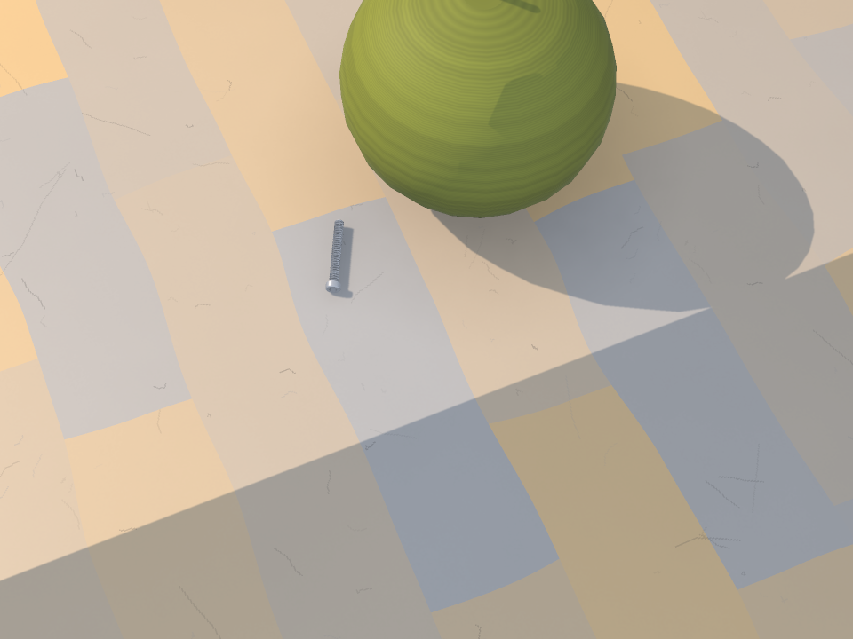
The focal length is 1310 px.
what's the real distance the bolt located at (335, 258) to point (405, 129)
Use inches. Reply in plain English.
About 2.3 inches.
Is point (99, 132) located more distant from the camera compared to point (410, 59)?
yes
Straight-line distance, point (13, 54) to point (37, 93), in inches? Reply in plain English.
About 0.8 inches apart.
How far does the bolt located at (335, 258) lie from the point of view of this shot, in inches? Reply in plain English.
Roughly 16.0 inches.
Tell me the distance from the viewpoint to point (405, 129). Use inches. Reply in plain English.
14.4 inches or so.
